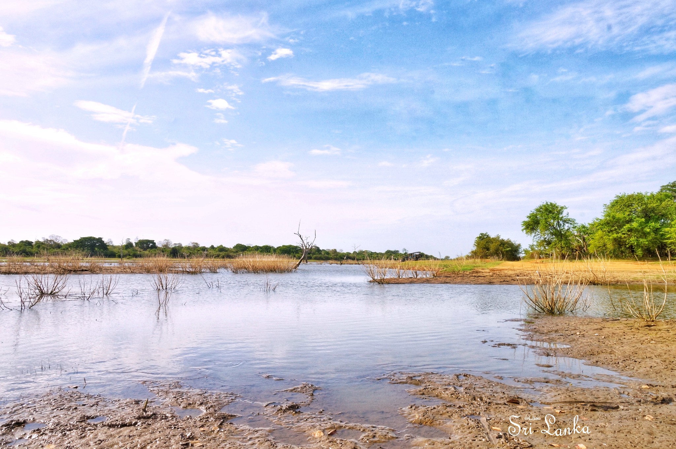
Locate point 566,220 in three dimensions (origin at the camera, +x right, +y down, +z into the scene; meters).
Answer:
(26.71, -0.50, 48.69)

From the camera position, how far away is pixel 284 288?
22.8 metres

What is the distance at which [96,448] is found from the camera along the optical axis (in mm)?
3613

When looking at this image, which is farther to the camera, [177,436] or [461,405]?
[461,405]

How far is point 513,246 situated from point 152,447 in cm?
5952

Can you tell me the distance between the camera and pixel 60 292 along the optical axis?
18031 millimetres

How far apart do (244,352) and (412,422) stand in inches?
166

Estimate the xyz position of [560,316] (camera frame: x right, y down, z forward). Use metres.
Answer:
(6.41, 2.64, 12.02)

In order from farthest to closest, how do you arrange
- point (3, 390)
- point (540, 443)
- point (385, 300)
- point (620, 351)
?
point (385, 300), point (620, 351), point (3, 390), point (540, 443)

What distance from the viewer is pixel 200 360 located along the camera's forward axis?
7.04 m

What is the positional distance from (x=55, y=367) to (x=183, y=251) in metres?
61.3

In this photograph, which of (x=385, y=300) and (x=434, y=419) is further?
(x=385, y=300)

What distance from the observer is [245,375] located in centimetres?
617

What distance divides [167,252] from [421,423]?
59.4 m

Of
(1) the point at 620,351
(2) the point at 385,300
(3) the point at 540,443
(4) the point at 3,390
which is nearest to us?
(3) the point at 540,443

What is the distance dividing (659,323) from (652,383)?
528 centimetres

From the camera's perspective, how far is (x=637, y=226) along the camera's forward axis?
118 feet

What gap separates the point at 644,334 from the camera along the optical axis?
8602 mm

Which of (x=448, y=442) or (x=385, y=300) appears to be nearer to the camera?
(x=448, y=442)

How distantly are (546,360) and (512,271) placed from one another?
87.0 feet

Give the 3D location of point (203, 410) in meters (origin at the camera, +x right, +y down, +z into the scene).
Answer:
(-1.49, 2.06, 4.62)

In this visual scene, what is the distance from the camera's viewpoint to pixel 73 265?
27734 mm

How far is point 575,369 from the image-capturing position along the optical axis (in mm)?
6375
